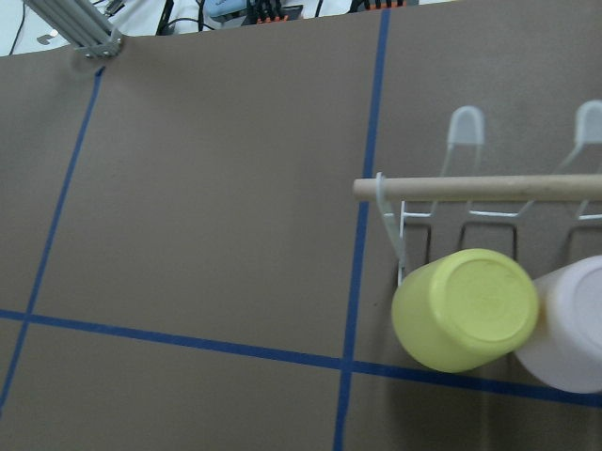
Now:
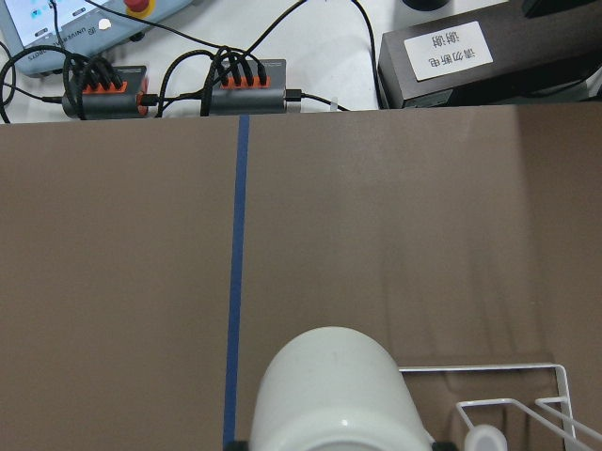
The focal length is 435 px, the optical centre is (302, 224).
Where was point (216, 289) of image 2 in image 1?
[355, 136]
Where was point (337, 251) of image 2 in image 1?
[462, 103]
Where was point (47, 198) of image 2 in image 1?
[229, 78]
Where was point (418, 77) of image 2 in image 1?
out of view
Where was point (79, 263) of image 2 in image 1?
[248, 121]
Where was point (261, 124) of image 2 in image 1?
[400, 14]
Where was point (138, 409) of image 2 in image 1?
[286, 223]
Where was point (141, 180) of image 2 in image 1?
[300, 61]
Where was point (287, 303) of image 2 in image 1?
[415, 145]
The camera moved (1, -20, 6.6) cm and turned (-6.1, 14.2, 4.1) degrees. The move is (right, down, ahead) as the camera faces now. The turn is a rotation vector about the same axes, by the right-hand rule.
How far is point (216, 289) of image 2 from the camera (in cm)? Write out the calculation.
Same point in image 1: (355, 136)
Lens distortion: small
With the camera's turn undone = (355, 136) rotated by (6.1, -14.2, -4.1) degrees = (238, 86)
Disparity in y = 86 - 289 = -203 px
Pixels from centre = 86 - 224 = -138 px
Depth = (focal length · move down - pixels from centre · move ahead) / disparity = (435 · (-20) - (-138) · 6.6) / (-203) = (-8700 - (-910.8)) / (-203) = -7789.2 / (-203) = 38.4 cm
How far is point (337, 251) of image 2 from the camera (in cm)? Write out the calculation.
Same point in image 1: (462, 103)
Lens distortion: small
With the camera's turn undone = (462, 103) rotated by (6.1, -14.2, -4.1) degrees = (341, 52)
Disparity in y = 52 - 251 = -199 px
Pixels from centre = 52 - 224 = -172 px
Depth = (focal length · move down - pixels from centre · move ahead) / disparity = (435 · (-20) - (-172) · 6.6) / (-199) = (-8700 - (-1135.2)) / (-199) = -7564.8 / (-199) = 38.0 cm
